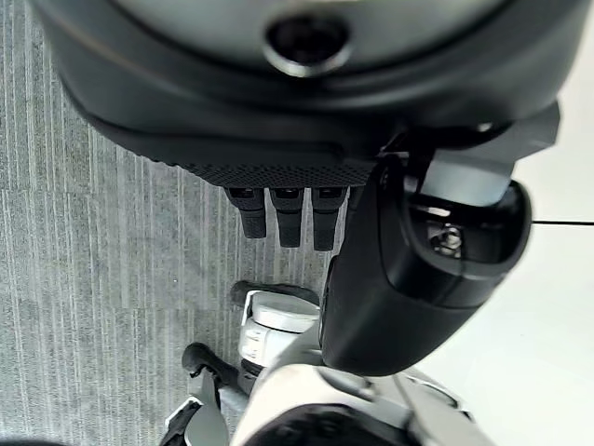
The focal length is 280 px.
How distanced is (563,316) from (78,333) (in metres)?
0.785

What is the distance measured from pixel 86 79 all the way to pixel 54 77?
655 mm

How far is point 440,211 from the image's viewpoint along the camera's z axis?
6.1 cm

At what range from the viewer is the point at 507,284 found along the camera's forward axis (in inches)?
12.17

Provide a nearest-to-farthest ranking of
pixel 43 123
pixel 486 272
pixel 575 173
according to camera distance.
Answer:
pixel 486 272 → pixel 575 173 → pixel 43 123

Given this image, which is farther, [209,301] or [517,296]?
[209,301]

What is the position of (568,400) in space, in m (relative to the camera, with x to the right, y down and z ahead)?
(0.245, 0.161, 0.232)

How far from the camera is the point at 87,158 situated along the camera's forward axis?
542 mm

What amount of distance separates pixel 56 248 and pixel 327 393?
65.5cm

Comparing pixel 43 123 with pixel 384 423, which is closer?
pixel 384 423

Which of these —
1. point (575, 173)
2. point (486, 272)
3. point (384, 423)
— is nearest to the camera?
point (486, 272)

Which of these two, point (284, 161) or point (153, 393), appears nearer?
point (284, 161)

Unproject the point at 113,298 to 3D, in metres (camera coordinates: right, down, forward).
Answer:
(-0.369, 0.153, 0.579)

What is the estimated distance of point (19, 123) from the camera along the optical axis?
1.738ft

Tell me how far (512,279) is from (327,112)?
1.166ft

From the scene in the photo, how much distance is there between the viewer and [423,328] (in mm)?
65

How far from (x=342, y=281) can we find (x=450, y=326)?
2.9cm

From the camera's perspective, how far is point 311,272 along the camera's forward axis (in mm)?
597

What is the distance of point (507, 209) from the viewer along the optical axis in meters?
0.060

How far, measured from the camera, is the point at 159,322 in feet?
1.936

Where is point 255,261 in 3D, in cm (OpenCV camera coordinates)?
(-8.5, 8.0, 58.5)

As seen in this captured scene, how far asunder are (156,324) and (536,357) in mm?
628

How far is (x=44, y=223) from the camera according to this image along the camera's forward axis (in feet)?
1.818
